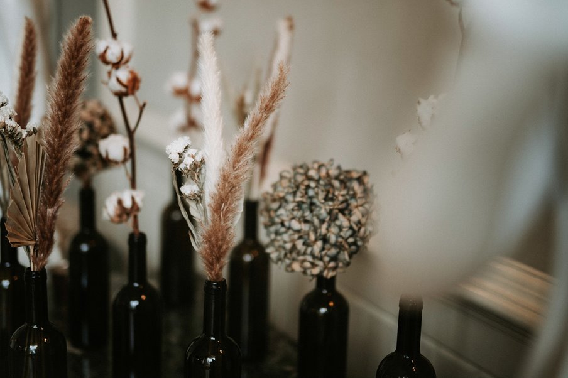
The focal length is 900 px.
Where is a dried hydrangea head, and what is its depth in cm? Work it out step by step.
Position in the image: (318, 218)
Endpoints: (279, 263), (359, 171)
Span in the image = sqrt((359 - 279)^2 + (263 - 171)^2) = 122 px
Actual span ≈ 17.9 cm
Depth = focal length * actual span / span in the image = 900 * 17.9 / 122 = 132.0 cm
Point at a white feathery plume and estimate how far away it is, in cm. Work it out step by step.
Position in the image: (211, 113)
Endpoints: (207, 32), (208, 215)
Span in the image = sqrt((208 - 207)^2 + (215 - 32)^2) = 183 px
Actual span ≈ 24.1 cm
Depth = focal length * actual span / span in the image = 900 * 24.1 / 183 = 118.5 cm
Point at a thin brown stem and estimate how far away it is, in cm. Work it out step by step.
Position in the image: (131, 156)
Endpoints: (124, 97), (137, 233)
Span in the image = sqrt((137 - 124)^2 + (233 - 97)^2) = 137 px
Actual span ≈ 21.5 cm
Depth = focal length * actual span / span in the image = 900 * 21.5 / 137 = 141.2 cm
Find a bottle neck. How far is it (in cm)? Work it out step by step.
Position in the image: (409, 326)
Endpoints: (408, 355), (411, 297)
Span in the image = sqrt((411 - 408)^2 + (355 - 297)^2) = 58 px
Actual span ≈ 7.9 cm
Depth = focal length * actual span / span in the image = 900 * 7.9 / 58 = 122.6 cm
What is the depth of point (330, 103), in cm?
156.4
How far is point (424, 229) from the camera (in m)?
1.195
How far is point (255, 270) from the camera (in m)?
1.535
